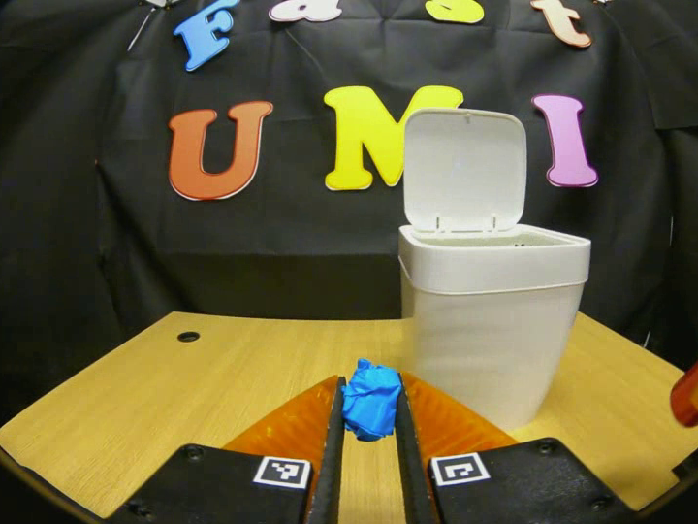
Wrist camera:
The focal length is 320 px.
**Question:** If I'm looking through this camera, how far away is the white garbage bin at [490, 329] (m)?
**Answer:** 0.241 metres.

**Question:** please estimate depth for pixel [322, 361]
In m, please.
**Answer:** 0.504 metres.

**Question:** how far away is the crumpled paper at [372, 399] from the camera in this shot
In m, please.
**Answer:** 0.125 metres.

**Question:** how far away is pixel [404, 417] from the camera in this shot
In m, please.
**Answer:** 0.104 metres.

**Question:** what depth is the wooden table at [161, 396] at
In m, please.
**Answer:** 0.364 metres.

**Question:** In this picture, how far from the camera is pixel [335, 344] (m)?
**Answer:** 0.567 metres.

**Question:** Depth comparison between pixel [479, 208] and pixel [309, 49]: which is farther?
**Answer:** Pixel [309, 49].

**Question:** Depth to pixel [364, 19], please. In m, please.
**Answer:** 0.600 metres.

